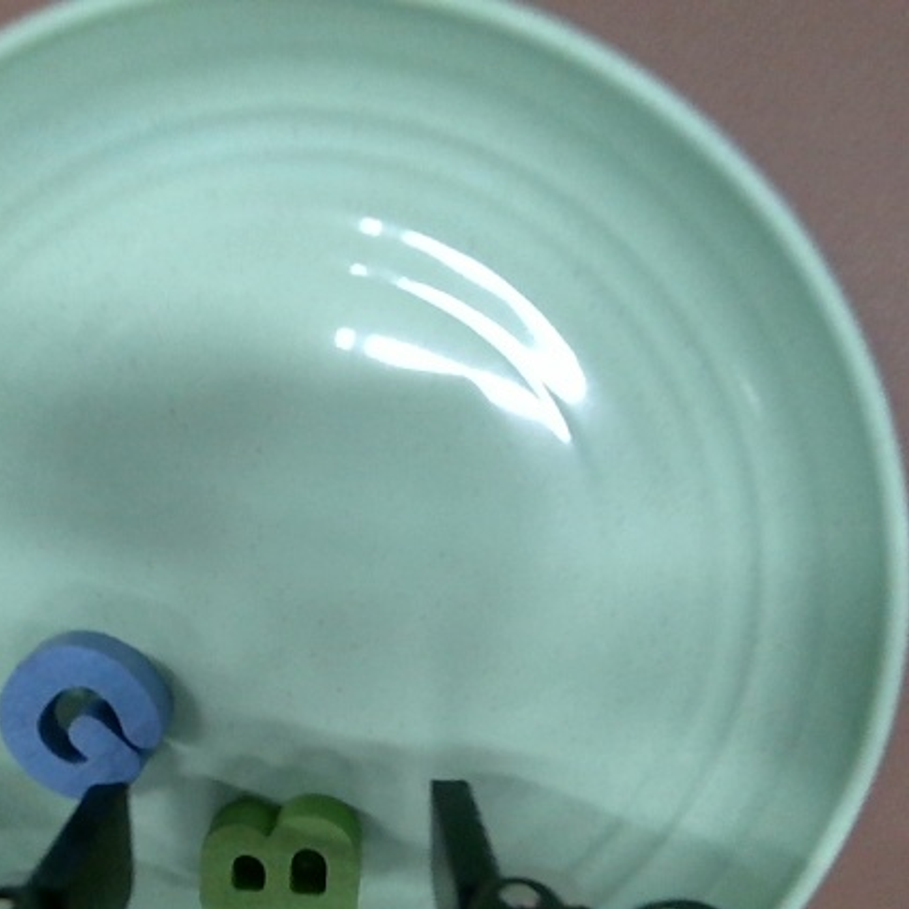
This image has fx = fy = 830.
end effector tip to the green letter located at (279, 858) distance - 1.1cm
